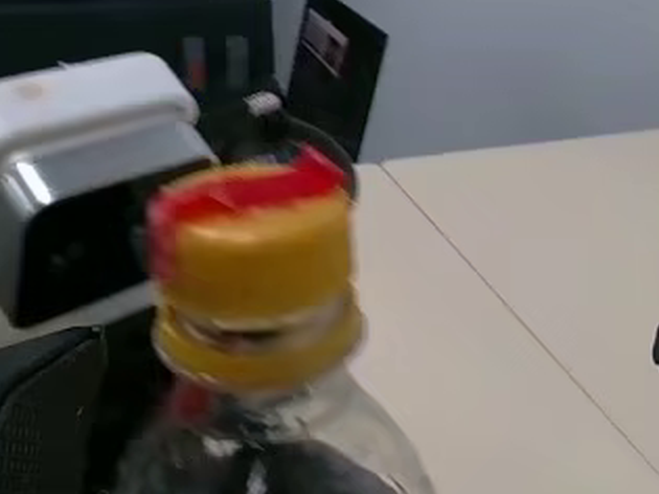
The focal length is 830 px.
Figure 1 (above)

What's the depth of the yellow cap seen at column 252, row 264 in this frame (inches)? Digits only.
3.9
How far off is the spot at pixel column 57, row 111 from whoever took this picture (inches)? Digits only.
5.7
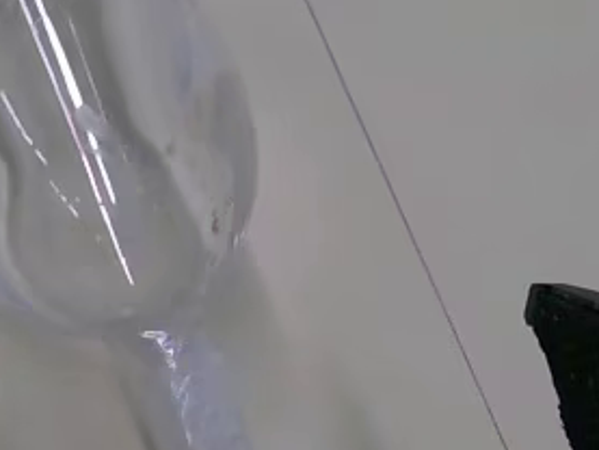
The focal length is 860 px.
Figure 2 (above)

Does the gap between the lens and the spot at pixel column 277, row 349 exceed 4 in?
Yes
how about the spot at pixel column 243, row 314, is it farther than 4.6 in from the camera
Yes
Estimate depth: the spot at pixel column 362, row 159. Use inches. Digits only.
10.9
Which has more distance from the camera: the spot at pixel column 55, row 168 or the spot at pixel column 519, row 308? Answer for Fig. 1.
spot at pixel column 519, row 308
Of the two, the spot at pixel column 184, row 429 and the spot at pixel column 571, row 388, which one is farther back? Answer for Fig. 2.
spot at pixel column 184, row 429
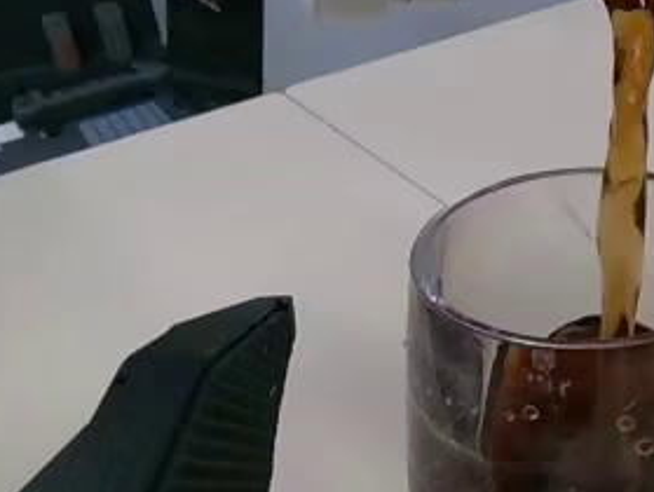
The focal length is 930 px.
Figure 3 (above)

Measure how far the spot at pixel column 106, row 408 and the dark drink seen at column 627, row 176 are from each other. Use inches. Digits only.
4.3
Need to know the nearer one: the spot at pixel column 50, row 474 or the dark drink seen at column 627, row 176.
spot at pixel column 50, row 474
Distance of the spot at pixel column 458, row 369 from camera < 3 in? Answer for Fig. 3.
No
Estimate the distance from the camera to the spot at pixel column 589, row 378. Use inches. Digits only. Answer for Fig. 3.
5.9
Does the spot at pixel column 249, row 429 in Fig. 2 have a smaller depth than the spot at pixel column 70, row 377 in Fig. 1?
No
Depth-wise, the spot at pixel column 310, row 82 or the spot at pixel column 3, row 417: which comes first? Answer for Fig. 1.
spot at pixel column 3, row 417
